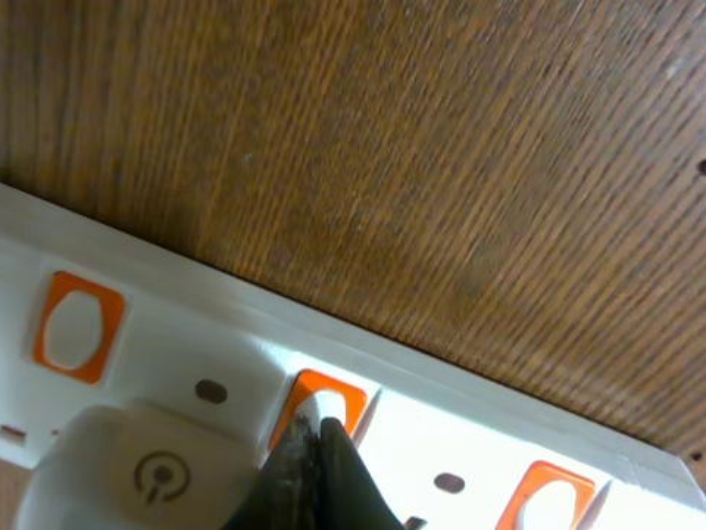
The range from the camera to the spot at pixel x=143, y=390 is 0.10 m.
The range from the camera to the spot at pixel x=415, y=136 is 0.10 m.
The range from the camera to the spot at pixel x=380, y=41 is 0.09 m.
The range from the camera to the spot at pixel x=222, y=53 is 0.09 m.
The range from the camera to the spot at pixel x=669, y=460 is 0.12 m.
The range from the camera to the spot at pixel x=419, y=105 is 0.09 m.
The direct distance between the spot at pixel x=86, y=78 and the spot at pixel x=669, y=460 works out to 0.16 m.
